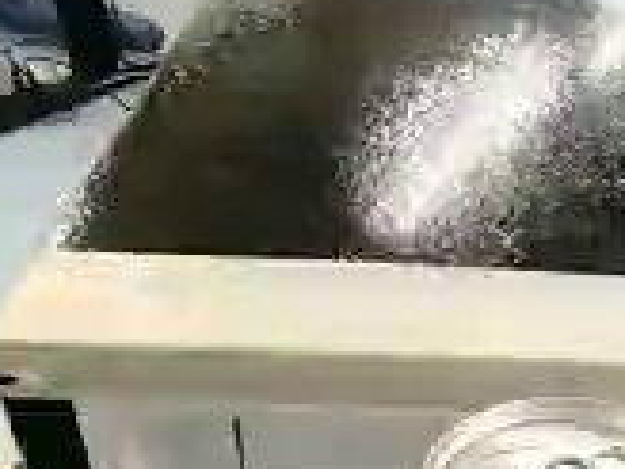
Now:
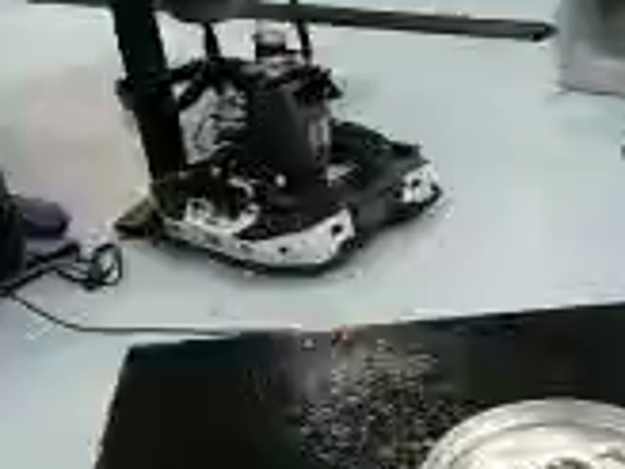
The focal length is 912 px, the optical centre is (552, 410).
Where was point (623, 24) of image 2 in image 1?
out of view
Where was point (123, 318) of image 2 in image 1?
hidden
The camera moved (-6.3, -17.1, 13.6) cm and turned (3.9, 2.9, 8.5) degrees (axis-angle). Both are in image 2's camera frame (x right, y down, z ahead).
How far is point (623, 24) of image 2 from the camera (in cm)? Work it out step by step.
Match in image 1: out of view, so can't triangulate
Depth ≈ 315.7 cm
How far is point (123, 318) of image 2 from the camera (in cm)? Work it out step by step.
Match in image 1: hidden, so can't triangulate
Depth ≈ 194.8 cm
